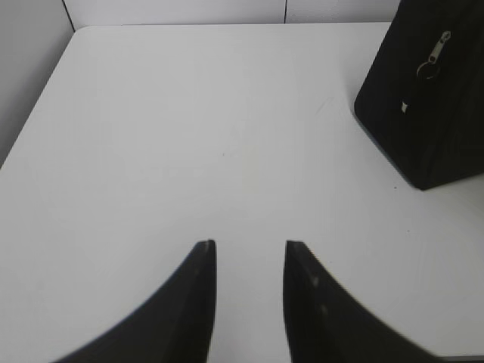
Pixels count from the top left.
(1) Is the zipper at (437,52) on the left or right of the gripper as seen in the photo?
A. right
B. left
Solution: A
(2) Looking at the wrist camera feed, what's the up/down separation between the zipper at (437,52) and the gripper's pointing line?
A. 0.050 m down
B. 0.050 m up
Solution: B
(3) How far ahead of the fingertips, in the direction they point, is the zipper at (437,52)?
A. 0.083 m
B. 0.191 m
C. 0.289 m
D. 0.126 m
Solution: C
